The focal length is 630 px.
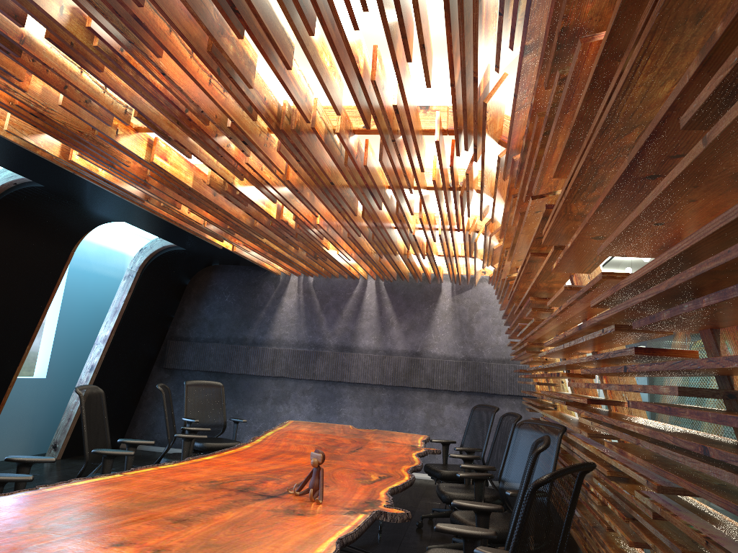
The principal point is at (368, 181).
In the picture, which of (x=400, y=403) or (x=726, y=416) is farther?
(x=400, y=403)

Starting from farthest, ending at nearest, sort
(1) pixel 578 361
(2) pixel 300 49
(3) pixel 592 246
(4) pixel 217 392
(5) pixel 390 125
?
(4) pixel 217 392 → (2) pixel 300 49 → (5) pixel 390 125 → (1) pixel 578 361 → (3) pixel 592 246

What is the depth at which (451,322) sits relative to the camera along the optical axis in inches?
395

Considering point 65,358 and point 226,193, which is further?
point 65,358

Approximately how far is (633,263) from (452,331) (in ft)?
13.1

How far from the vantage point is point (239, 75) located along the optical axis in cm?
328

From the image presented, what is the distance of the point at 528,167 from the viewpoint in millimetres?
3512

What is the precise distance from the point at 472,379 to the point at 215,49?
794 centimetres

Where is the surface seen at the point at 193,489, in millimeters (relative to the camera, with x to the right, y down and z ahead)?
(-939, 1647, 3382)

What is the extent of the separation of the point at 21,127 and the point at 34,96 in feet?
2.35

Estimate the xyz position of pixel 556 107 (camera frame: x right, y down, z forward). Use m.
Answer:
(0.76, -0.30, 2.56)

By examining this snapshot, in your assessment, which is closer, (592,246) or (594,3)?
(594,3)

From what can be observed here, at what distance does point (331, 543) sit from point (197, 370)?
8.52 meters

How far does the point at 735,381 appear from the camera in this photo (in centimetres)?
184

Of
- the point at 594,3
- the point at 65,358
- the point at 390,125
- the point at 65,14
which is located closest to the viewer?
the point at 594,3

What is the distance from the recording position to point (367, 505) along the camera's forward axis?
130 inches

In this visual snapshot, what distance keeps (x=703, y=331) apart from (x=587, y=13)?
107 cm

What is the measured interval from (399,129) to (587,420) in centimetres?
209

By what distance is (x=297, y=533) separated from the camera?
104 inches

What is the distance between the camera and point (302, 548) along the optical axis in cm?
244

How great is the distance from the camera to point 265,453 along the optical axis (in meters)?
4.93

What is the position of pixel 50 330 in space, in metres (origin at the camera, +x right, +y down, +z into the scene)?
(-4.75, 2.22, 9.41)

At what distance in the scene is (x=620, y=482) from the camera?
3096 mm
